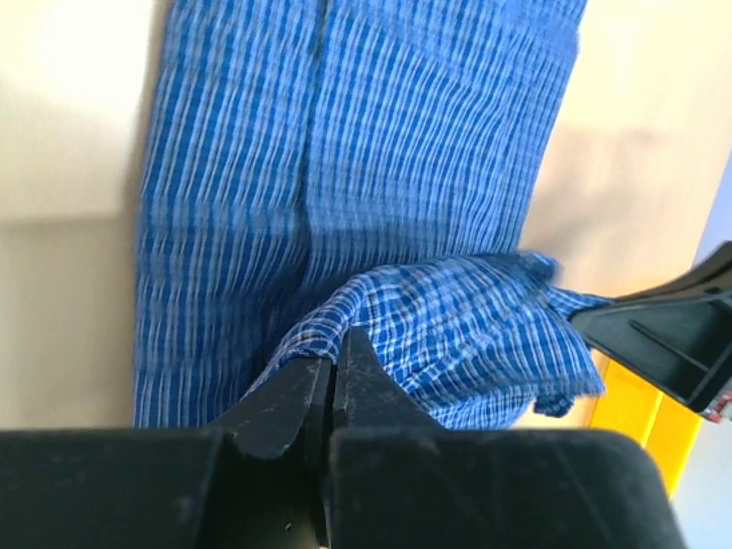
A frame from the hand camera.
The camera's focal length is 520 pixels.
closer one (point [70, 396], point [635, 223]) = point [70, 396]
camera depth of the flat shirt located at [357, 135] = 22.5 centimetres
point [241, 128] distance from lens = 18.8 centimetres
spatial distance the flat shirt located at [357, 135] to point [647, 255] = 44.3 centimetres
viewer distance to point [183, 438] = 3.3 centimetres
